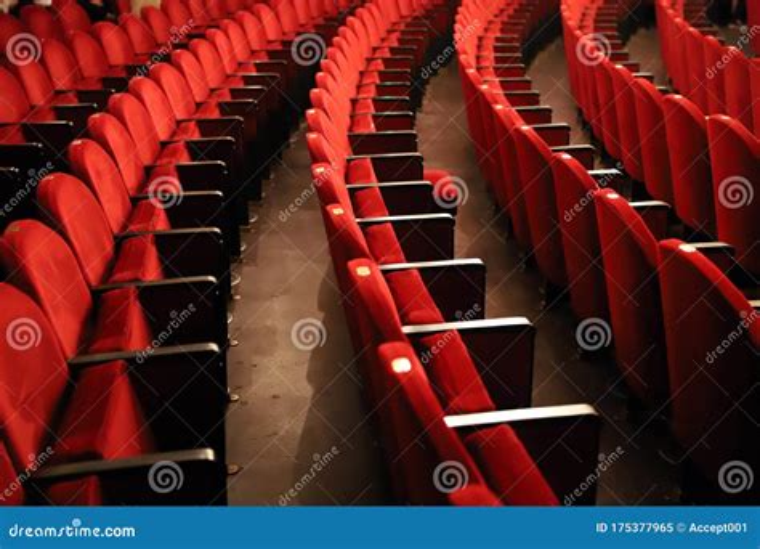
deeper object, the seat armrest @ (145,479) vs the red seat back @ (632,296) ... The red seat back
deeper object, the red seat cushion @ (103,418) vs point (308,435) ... Point (308,435)
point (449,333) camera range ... 4.00 meters
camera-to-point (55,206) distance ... 4.26 meters
